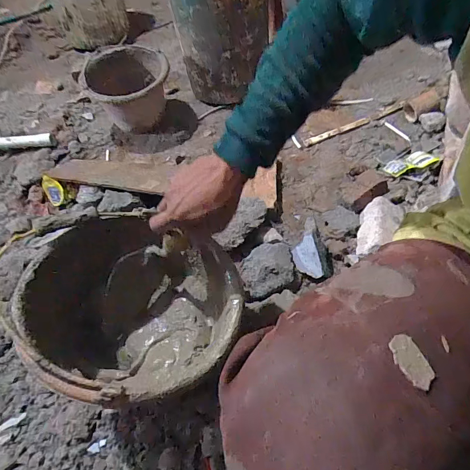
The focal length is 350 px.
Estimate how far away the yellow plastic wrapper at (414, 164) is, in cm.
86.7
